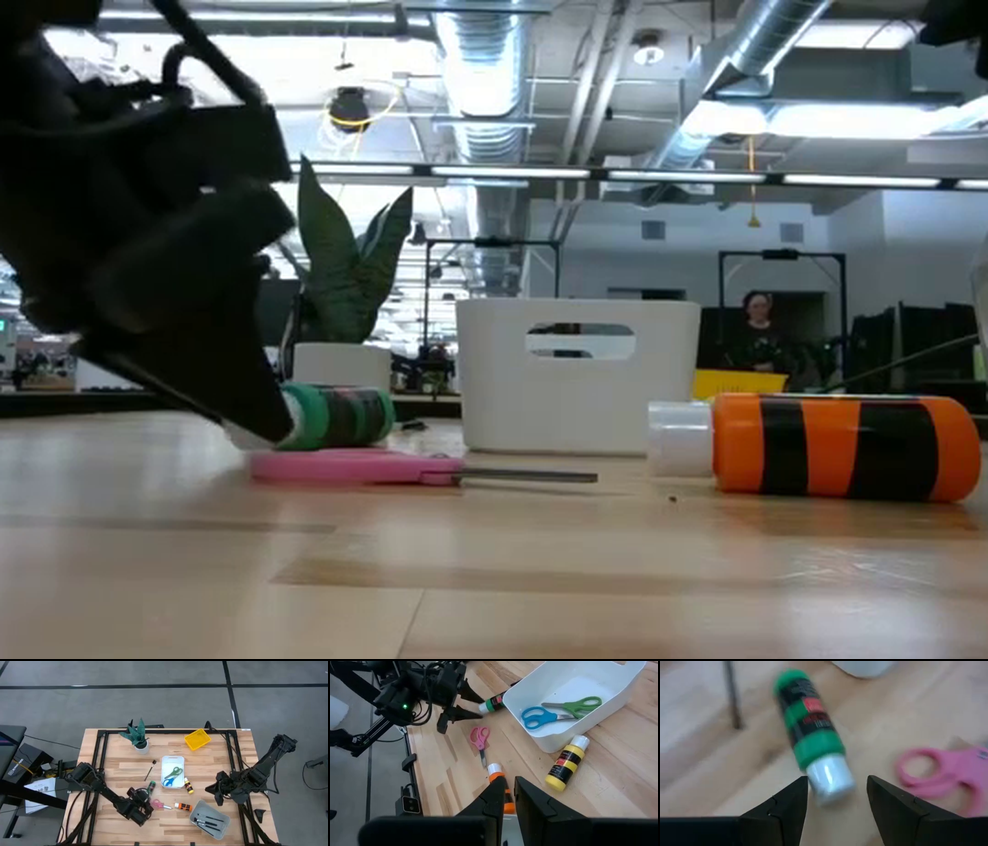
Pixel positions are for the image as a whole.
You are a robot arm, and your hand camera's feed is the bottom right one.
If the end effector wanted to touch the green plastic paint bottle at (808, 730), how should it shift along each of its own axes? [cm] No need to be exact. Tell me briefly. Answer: Go 2 centimetres left, 3 centimetres up and 0 centimetres forward.
